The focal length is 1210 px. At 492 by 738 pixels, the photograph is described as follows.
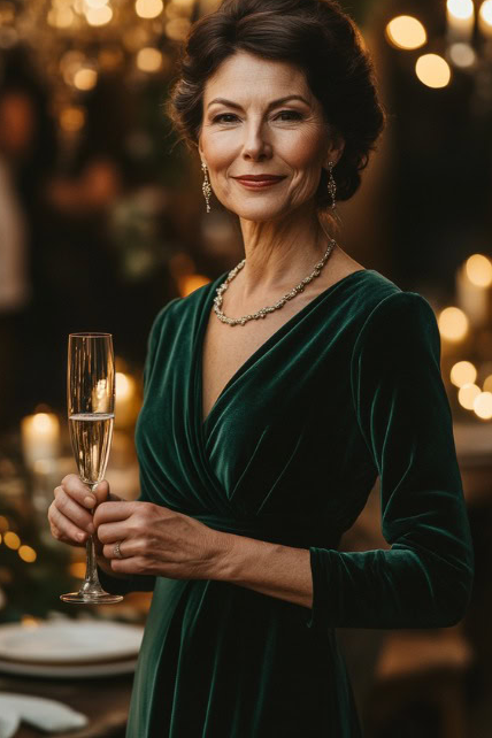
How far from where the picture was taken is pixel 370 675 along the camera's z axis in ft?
8.31

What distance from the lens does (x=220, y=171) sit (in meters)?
1.47

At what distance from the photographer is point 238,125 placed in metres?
1.44

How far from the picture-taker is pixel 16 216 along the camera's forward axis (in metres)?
6.54

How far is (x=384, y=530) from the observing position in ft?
4.45

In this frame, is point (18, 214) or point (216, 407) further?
point (18, 214)

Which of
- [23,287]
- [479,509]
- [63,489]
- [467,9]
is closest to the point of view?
[63,489]

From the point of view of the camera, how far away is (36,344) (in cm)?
672

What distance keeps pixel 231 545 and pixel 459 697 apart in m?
2.57

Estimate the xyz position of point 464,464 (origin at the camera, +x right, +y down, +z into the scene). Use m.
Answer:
(0.83, 0.36, 4.56)

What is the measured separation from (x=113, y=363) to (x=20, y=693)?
813 mm

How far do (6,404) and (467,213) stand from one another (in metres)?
3.70

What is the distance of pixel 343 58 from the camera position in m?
1.44

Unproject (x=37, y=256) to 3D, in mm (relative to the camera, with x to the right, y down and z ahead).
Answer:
(-1173, -630, 6791)

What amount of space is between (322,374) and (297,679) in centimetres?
37

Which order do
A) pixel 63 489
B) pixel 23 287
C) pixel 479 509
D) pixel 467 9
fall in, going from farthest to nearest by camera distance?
pixel 23 287, pixel 479 509, pixel 467 9, pixel 63 489

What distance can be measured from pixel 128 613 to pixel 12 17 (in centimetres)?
294

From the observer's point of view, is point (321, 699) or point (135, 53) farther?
point (135, 53)

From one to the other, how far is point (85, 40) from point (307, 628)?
375 centimetres

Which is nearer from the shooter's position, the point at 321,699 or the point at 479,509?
the point at 321,699

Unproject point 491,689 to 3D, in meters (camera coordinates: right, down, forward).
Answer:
(1.08, 1.40, 5.28)

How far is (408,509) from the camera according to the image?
1338 millimetres

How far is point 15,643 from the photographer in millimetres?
2141
